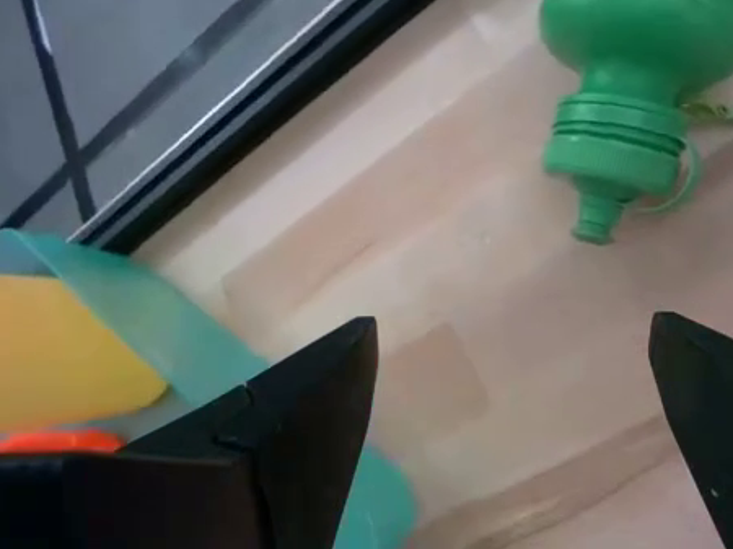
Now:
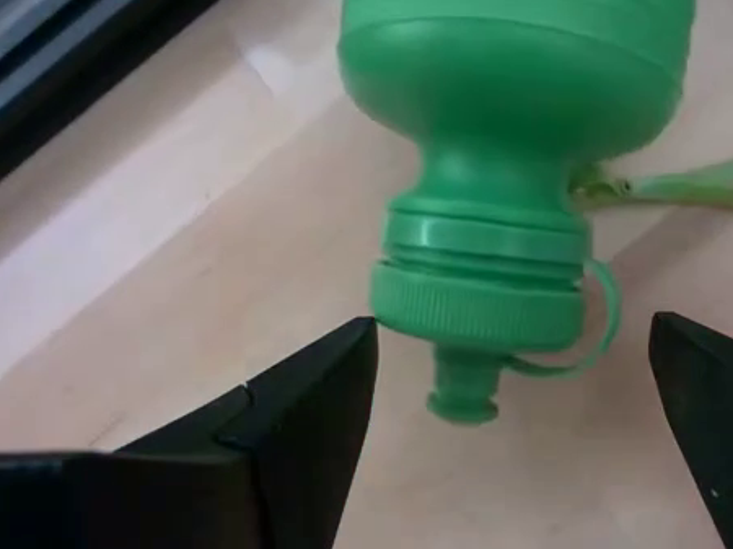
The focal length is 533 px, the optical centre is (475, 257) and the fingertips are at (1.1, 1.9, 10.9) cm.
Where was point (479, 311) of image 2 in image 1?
[610, 156]
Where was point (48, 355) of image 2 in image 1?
[329, 206]
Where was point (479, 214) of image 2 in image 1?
[616, 101]
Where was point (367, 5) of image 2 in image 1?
out of view
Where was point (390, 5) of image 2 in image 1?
out of view
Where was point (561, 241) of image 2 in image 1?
[665, 121]
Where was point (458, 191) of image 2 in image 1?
[604, 88]
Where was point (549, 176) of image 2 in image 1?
[657, 81]
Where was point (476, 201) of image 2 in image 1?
[615, 94]
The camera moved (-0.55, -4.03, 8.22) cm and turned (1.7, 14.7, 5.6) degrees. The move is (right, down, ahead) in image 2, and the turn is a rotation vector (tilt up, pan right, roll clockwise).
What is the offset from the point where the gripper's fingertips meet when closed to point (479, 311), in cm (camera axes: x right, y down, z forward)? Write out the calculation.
Match in image 1: (610, 156)
Lens distortion: small
With the camera's turn undone = (610, 156) rotated by (-1.7, -14.7, -5.6) degrees = (461, 169)
Shift in y = 169 - 311 = -142 px
Pixels from centre = 169 - 257 = -88 px
Depth = (focal length × move down - pixels from centre × move ahead) / shift = (533 × (-4.03) - (-88) × 8.22) / (-142) = (-2147.99 - (-723.36)) / (-142) = -1424.63 / (-142) = 10.0 cm
Right of the camera = (x - centre x) × depth / focal length = (479 - 475) × 10.0 / 533 = 0.1 cm
Down from the camera = (y - centre y) × depth / focal length = (311 - 257) × 10.0 / 533 = 1.0 cm
Offset = (right, down, depth) - fingertips = (0.1, 1.0, 10.0) - (1.1, 1.9, 10.9) = (-1.0, -0.9, -0.9) cm
Between the fingers? maybe
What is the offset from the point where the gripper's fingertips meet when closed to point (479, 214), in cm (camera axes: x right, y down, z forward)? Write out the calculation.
Match in image 1: (616, 101)
Lens distortion: small
With the camera's turn undone = (616, 101) rotated by (-1.7, -14.7, -5.6) degrees = (461, 116)
Shift in y = 116 - 214 = -98 px
Pixels from centre = 116 - 257 = -141 px
Depth = (focal length × move down - pixels from centre × move ahead) / shift = (533 × (-4.03) - (-141) × 8.22) / (-98) = (-2147.99 - (-1159.02)) / (-98) = -988.97 / (-98) = 10.1 cm
Right of the camera = (x - centre x) × depth / focal length = (479 - 475) × 10.1 / 533 = 0.1 cm
Down from the camera = (y - centre y) × depth / focal length = (214 - 257) × 10.1 / 533 = -0.8 cm
Offset = (right, down, depth) - fingertips = (0.1, -0.8, 10.1) - (1.1, 1.9, 10.9) = (-1.0, -2.7, -0.8) cm
Between the fingers? no
